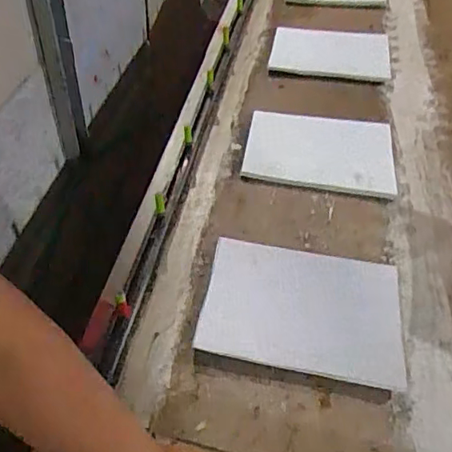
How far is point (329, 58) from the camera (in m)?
1.244
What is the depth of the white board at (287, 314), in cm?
74.9
